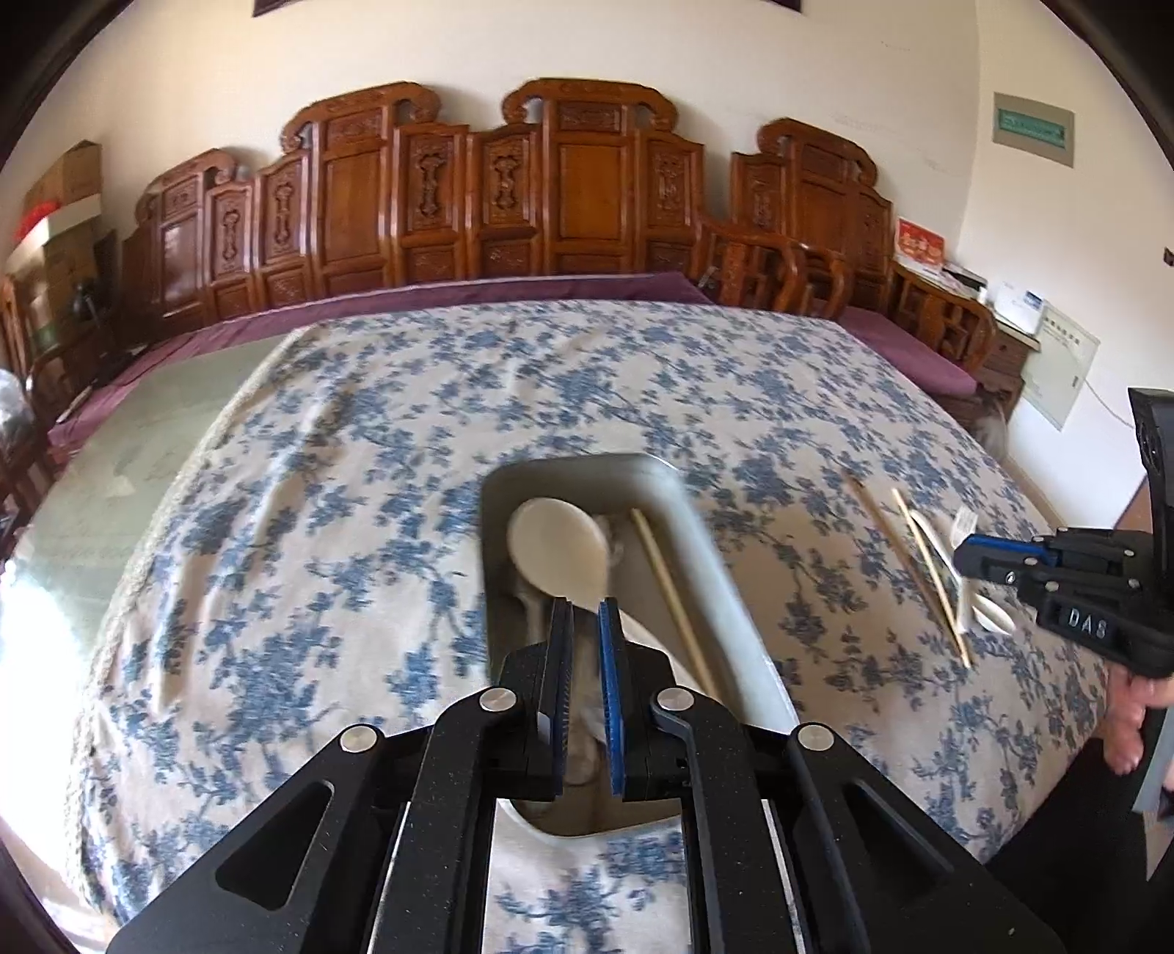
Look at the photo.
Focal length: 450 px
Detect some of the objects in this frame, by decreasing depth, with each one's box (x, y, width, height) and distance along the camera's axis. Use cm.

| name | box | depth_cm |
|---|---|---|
| carved wooden armchair | [883, 261, 113, 113] | 125.0 |
| carved wooden sofa | [730, 118, 265, 298] | 110.6 |
| purple seat cushion | [49, 272, 662, 184] | 101.1 |
| carved wooden armchair | [689, 217, 163, 100] | 97.4 |
| carved wooden sofa | [114, 79, 737, 276] | 97.0 |
| purple seat cushion | [839, 306, 138, 91] | 89.3 |
| gray metal tray | [480, 454, 319, 278] | 29.4 |
| wooden chopstick | [630, 509, 91, 192] | 25.7 |
| white spoon | [507, 498, 194, 194] | 24.7 |

